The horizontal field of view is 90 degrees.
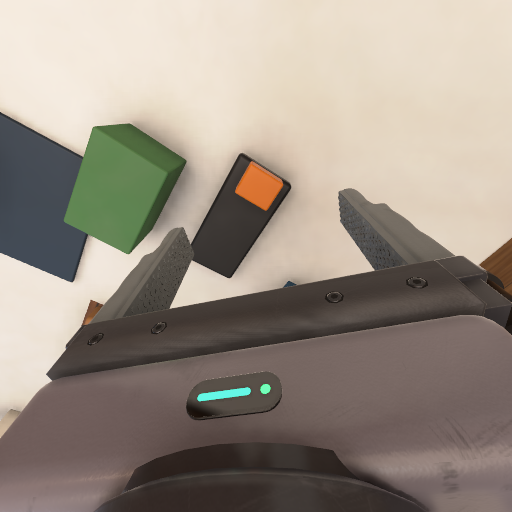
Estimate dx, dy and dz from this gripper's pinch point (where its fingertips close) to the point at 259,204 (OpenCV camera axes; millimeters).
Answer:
(-1, -26, 55)

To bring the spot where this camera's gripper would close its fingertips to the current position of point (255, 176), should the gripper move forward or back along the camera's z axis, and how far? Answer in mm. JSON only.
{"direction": "forward", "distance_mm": 42}

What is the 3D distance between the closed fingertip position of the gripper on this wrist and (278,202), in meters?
0.08

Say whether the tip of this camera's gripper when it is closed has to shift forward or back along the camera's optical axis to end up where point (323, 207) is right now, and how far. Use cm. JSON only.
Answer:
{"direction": "forward", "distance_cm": 8.9}

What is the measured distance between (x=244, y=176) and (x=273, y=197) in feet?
0.11

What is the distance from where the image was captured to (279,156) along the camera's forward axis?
9.80 inches

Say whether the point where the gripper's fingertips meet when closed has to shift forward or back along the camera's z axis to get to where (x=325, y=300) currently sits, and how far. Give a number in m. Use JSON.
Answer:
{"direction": "back", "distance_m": 0.117}

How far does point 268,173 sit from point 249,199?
0.03m

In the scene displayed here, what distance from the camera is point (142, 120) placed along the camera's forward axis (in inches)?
9.28

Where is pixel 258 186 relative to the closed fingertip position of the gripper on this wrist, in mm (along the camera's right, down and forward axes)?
(-2, -40, 46)

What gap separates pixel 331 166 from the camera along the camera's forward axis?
0.829 ft

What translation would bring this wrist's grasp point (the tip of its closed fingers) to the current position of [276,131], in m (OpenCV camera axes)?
(0.015, -0.093, 0.054)

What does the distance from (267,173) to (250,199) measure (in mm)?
28

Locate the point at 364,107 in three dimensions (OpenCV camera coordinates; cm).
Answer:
(9.6, -13.2, 22.8)

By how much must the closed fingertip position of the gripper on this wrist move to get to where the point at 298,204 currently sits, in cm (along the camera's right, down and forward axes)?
(4.1, -3.2, 8.8)

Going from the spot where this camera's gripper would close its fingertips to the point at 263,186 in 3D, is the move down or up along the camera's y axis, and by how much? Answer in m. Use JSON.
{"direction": "up", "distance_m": 0.040}

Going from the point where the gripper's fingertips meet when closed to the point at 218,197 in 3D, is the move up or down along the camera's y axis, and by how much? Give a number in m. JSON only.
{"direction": "up", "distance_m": 0.036}

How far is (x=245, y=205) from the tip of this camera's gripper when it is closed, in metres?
0.08

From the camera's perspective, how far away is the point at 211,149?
247 millimetres

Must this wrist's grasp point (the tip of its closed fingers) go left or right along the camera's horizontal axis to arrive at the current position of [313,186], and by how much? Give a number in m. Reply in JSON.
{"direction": "right", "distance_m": 0.055}
